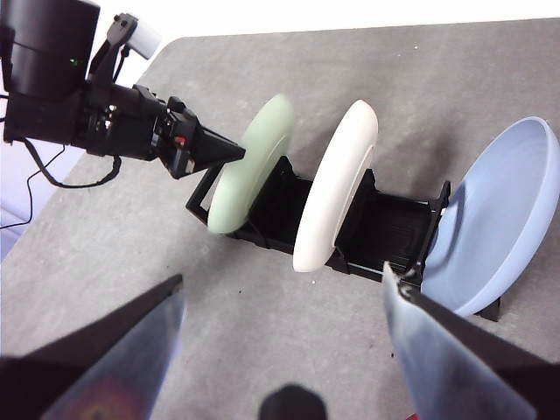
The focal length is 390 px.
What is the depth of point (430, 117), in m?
0.564
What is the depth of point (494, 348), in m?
0.086
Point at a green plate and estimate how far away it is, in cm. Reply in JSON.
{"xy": [255, 166], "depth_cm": 44.1}
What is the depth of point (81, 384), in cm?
7.3
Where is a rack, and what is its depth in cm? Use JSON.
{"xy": [385, 231], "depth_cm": 49.1}
